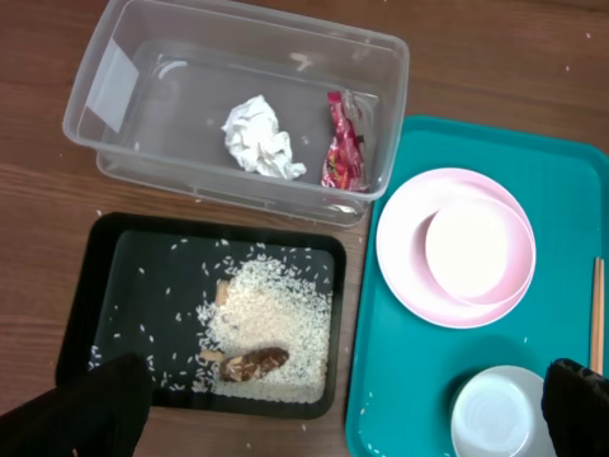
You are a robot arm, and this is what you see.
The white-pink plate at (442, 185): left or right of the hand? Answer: Right
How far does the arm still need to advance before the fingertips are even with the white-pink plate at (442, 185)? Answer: Roughly 390 mm
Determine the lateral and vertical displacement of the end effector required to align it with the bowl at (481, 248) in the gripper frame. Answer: Right 154 mm / down 158 mm
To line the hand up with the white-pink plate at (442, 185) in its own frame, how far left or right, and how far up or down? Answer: Right 110 mm / down 96 mm
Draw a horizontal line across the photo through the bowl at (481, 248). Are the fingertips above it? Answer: No
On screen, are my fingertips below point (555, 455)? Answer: No
